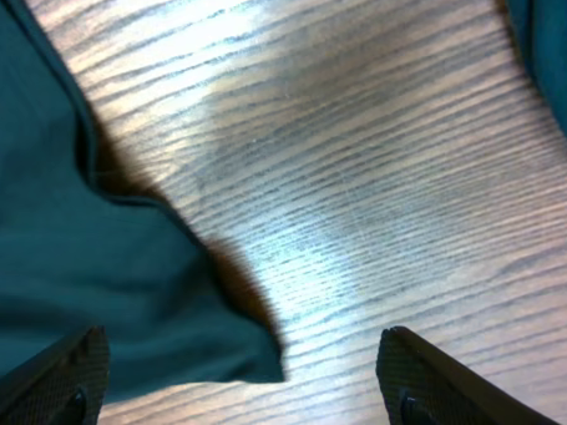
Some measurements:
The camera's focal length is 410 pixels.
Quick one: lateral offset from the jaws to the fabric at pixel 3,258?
11.6 cm to the left
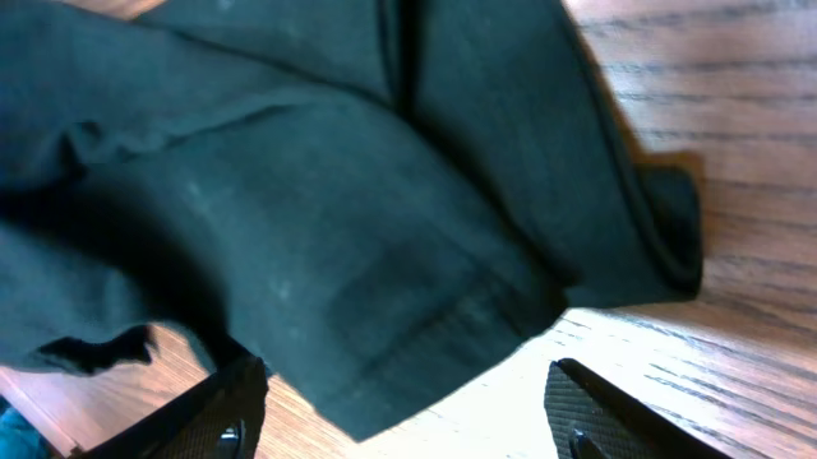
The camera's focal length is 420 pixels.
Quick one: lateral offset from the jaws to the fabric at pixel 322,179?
2.6 cm to the left
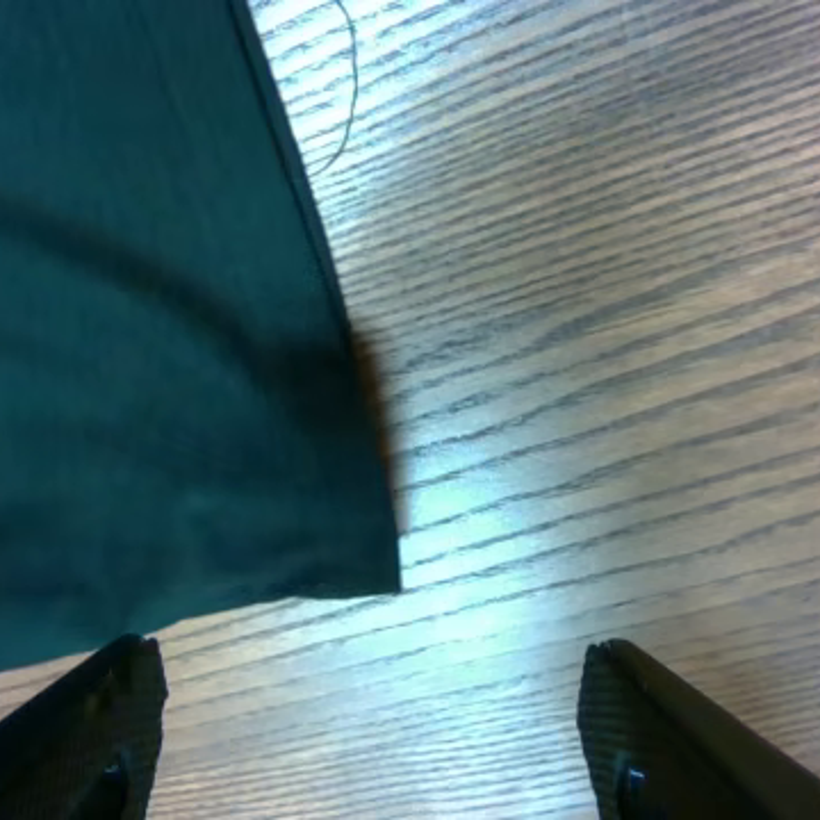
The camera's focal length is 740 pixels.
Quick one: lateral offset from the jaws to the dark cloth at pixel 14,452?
9.1 cm to the left
